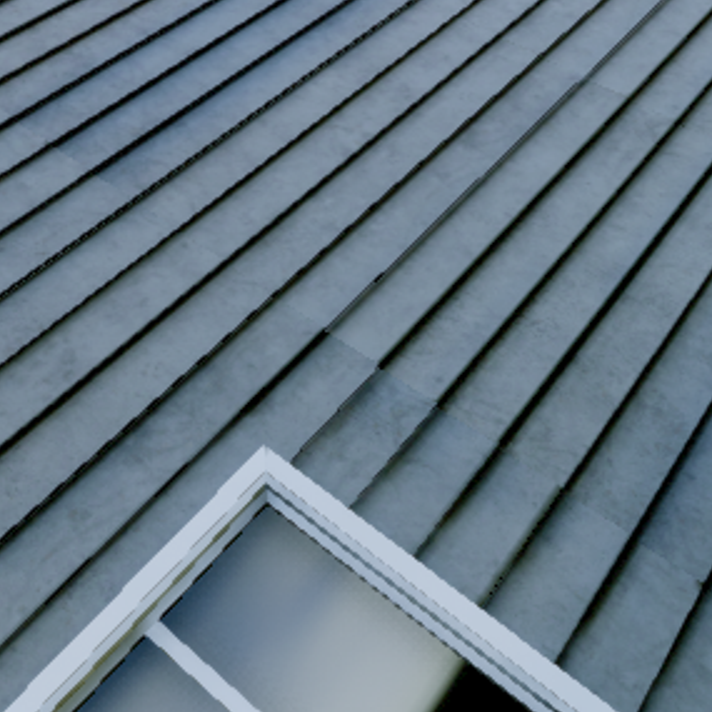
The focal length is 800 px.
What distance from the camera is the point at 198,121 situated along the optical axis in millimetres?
3530

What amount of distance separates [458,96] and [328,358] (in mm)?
1617

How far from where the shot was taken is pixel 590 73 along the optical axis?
154 inches

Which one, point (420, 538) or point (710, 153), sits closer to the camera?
point (420, 538)

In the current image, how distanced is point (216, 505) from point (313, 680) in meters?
0.60

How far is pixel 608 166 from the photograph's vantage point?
3.52m

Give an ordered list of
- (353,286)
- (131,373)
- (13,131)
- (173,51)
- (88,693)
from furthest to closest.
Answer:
(173,51), (13,131), (353,286), (131,373), (88,693)

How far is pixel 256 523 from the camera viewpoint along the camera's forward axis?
256cm

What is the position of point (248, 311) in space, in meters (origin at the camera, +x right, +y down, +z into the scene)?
(-0.40, -0.17, 2.95)

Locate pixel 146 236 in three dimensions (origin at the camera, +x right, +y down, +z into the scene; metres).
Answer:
(-0.82, -0.47, 3.13)

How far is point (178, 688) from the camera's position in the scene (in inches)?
89.5

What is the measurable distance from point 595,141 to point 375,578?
228cm

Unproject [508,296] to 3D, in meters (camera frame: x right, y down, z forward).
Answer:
(0.59, -0.23, 3.06)

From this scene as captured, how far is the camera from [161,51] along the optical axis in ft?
12.4

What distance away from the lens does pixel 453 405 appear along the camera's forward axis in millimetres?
2786

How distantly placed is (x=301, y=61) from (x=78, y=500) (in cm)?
235

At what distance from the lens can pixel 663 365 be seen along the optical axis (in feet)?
9.62

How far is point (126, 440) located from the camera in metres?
2.64

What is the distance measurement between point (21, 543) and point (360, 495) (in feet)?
3.42

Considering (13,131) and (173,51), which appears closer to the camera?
(13,131)

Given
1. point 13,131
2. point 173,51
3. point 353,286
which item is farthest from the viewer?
point 173,51

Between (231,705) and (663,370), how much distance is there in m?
1.86

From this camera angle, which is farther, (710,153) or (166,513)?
(710,153)
